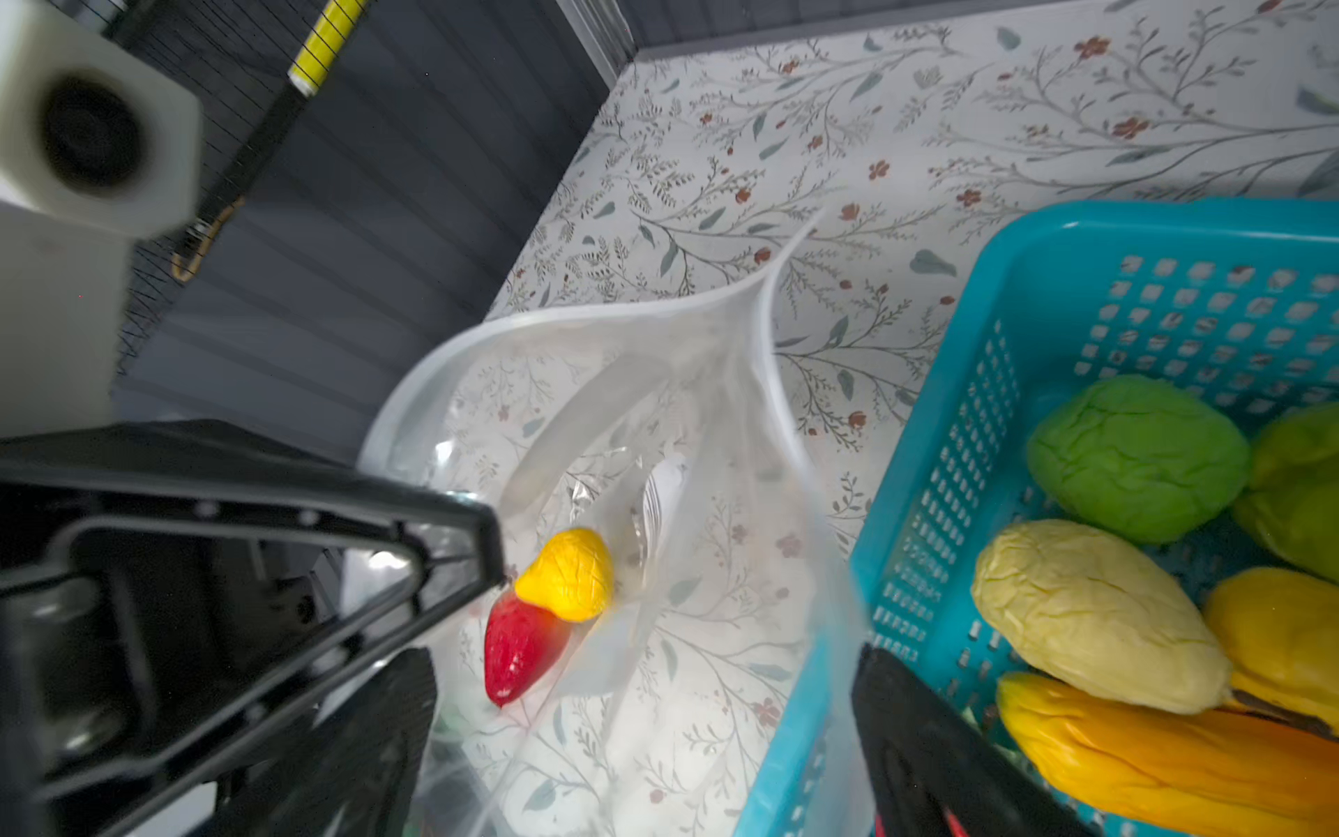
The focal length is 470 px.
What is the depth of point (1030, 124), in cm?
33.4
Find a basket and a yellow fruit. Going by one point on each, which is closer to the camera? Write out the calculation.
Basket: pixel (1192, 294), depth ~ 20.0 cm
Yellow fruit: pixel (565, 582), depth ~ 30.7 cm
Depths: 20.0 < 30.7
Closer: basket
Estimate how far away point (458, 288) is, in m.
0.62
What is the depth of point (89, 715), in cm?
7.9
